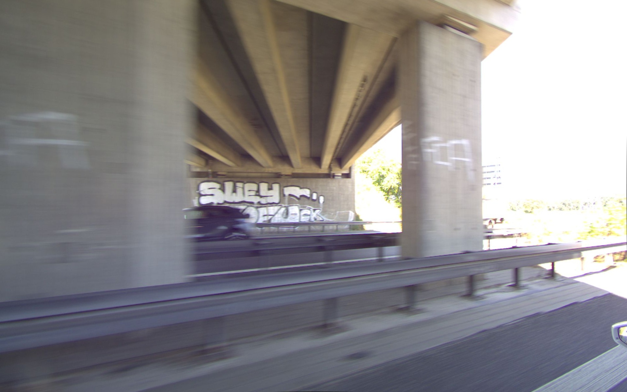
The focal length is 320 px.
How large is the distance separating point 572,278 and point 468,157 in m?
3.06

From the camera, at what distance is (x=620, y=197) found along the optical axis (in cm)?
848

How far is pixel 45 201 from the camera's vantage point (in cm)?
287

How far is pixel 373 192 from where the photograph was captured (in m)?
41.2

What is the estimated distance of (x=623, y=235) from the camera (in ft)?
24.8

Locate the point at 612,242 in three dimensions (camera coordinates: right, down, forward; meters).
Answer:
(6.71, 0.96, 7.28)

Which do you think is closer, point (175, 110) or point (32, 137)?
point (32, 137)

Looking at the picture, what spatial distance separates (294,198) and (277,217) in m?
14.5

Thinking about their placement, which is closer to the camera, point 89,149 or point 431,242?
point 89,149

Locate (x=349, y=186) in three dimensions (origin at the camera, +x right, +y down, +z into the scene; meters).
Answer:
(3.32, -1.09, 31.37)

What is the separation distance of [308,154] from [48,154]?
86.9ft

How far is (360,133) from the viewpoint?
20.1 meters

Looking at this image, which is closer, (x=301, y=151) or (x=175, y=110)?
(x=175, y=110)

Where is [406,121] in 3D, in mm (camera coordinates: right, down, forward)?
(1550, -1258, 5480)

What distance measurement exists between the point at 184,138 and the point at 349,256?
6.40 metres

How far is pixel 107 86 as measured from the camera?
315cm

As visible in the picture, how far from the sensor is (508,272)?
6.64 m

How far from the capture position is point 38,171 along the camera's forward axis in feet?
9.39

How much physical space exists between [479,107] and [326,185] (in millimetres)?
23683

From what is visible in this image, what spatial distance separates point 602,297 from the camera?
516 cm

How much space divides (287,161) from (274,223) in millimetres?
15289

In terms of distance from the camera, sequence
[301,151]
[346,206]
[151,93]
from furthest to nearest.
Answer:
[346,206] > [301,151] > [151,93]

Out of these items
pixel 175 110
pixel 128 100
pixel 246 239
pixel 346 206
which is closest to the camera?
pixel 128 100
